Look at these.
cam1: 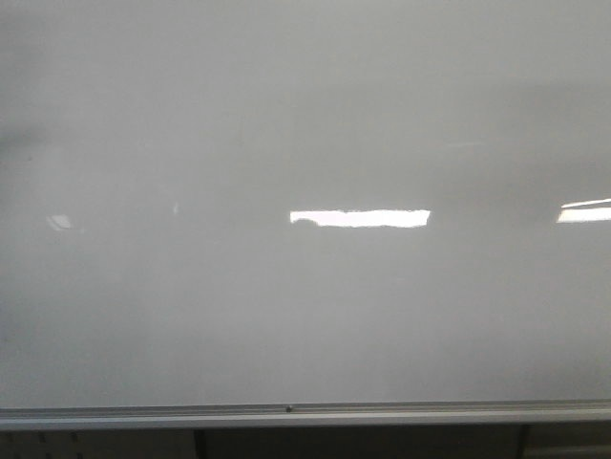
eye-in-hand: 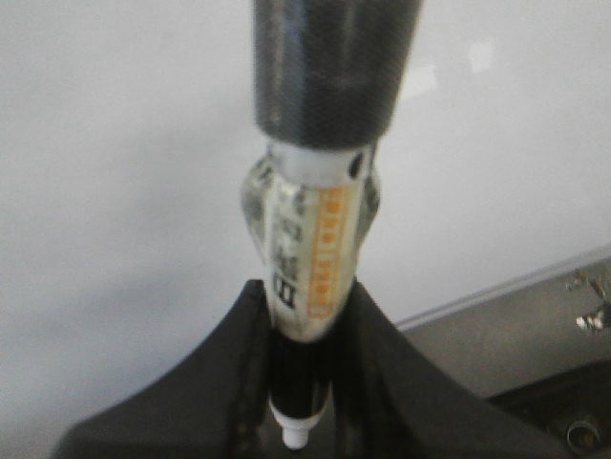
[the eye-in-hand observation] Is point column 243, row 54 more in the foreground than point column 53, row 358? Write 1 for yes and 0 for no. 1
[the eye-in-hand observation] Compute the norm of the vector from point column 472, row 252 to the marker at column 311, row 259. 26.4 cm
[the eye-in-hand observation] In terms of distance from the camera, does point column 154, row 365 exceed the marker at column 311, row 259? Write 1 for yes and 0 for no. 1
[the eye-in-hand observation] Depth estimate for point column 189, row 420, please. 6.1 cm
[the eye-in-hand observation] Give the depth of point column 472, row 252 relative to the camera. 32.4 cm
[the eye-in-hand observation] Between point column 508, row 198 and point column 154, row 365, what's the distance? 26.0 cm
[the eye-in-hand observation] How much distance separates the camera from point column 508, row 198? 29.1 cm
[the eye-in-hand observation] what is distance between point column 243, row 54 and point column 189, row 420 14.9 cm
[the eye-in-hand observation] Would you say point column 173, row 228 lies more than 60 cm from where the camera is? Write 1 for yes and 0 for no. 0
